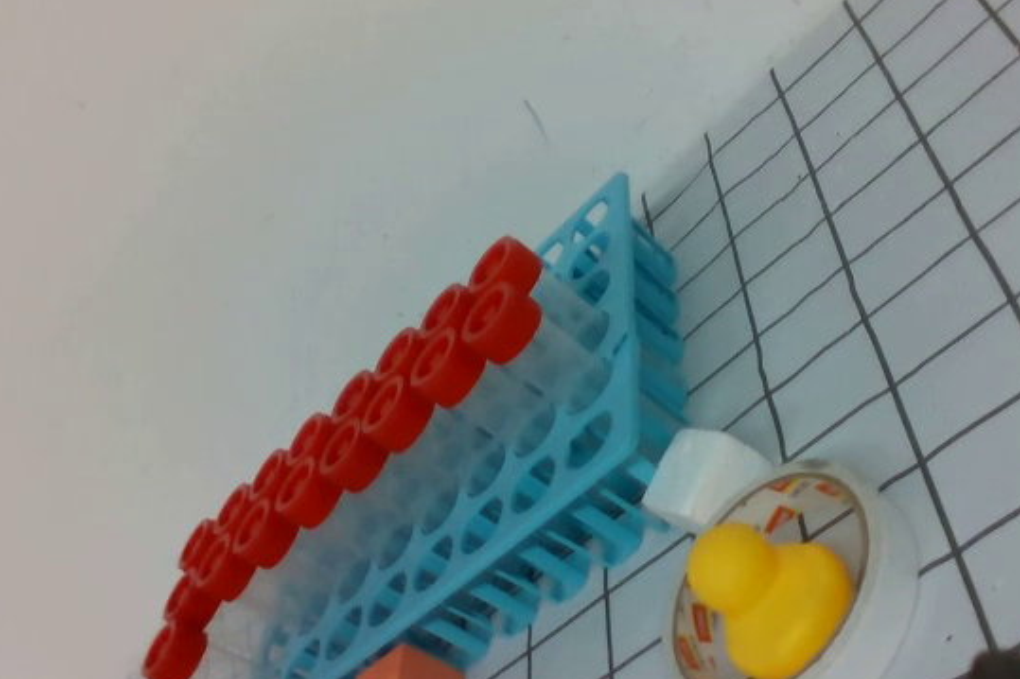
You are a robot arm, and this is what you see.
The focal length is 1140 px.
### Is the 2.9 cm opening of the gripper too small for the yellow duck?
[A] Yes
[B] No
A

### To get the yellow duck over to the test tube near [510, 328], would it have to go right or left in the image?
[A] left
[B] right
A

### To get to the yellow duck, must the blue rack near [451, 583] move right or left in the picture?
[A] right
[B] left
A

### Is the gripper opening of 1 cm wide enough to fit around the test tube?
[A] No
[B] Yes
A

### Take the blue rack near [451, 583] as the reference point: in the frame, is the test tube up or down from it?
[A] up
[B] down
A

### With the yellow duck as the fixed target, is the test tube moved down or up in the image?
[A] down
[B] up
A

